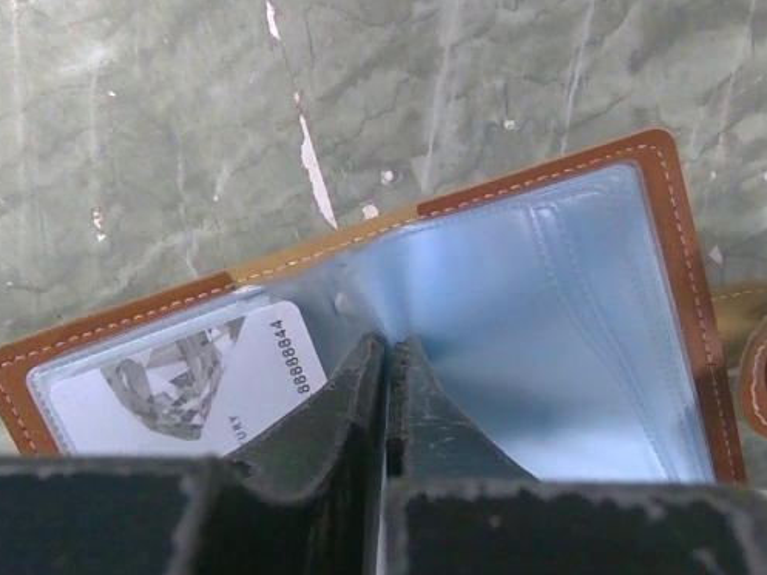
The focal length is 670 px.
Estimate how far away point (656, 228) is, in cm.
14.0
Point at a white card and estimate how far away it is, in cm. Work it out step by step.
Pixel: (187, 398)
Edge pixels: (63, 445), (316, 354)
Size in the image = √((316 - 63)² + (445 - 354)²) = 269 px
Physical size ≈ 5.8 cm
Depth = focal length · physical size / size in the image = 670 · 5.8 / 269 = 14.4 cm
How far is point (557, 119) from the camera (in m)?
0.15
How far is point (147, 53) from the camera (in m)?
0.14
